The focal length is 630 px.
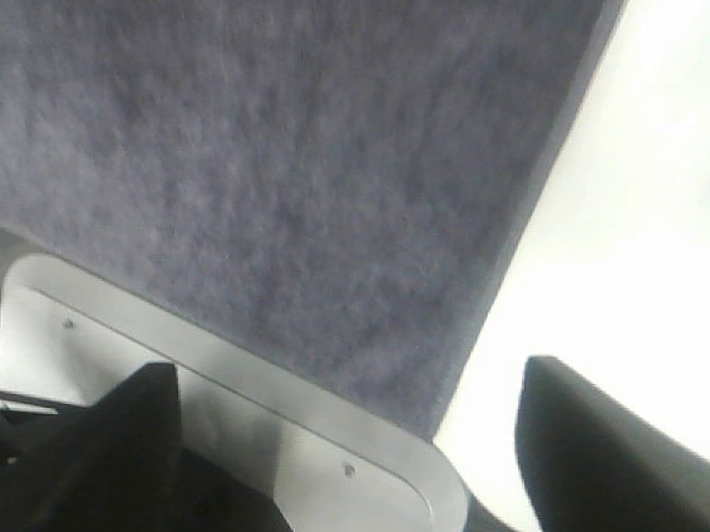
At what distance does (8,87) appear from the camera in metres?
0.282

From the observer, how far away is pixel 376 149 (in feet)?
0.807

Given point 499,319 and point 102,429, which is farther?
point 499,319

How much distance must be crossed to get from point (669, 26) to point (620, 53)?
1.6cm

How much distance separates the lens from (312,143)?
25.2 centimetres

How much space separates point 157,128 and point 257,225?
0.060 m

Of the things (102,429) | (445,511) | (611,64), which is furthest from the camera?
(445,511)

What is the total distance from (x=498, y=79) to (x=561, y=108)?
0.024 metres

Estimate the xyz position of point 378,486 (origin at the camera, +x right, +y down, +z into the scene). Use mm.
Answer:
(18, 172, 501)

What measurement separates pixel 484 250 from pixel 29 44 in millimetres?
215

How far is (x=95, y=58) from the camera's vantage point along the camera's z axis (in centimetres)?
26.5

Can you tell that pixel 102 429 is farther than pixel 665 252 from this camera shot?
No

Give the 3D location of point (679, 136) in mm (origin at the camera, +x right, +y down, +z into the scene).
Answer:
(110, -44, 216)

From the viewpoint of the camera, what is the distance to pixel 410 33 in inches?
8.92

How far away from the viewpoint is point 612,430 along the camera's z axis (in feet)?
0.299

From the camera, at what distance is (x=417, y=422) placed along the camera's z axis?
0.286m

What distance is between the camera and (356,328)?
0.910 ft

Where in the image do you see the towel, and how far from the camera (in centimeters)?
[259, 151], 26.0 centimeters
